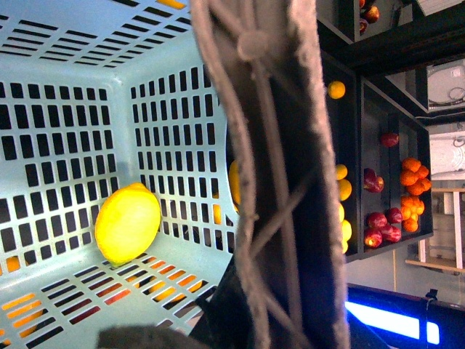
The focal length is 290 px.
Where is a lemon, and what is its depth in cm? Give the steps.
Position in the image: (128, 222)
Edge pixels: (100, 250), (155, 195)
Apparent span = √((155 − 100)² + (250 − 195)²) = 78 px
True span ≈ 7.7 cm
Depth = focal length × true span ÷ apparent span = 290 × 7.7 ÷ 78 = 28.6 cm
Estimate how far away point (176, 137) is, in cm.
29.3
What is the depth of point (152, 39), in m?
0.24
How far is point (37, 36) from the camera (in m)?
0.21
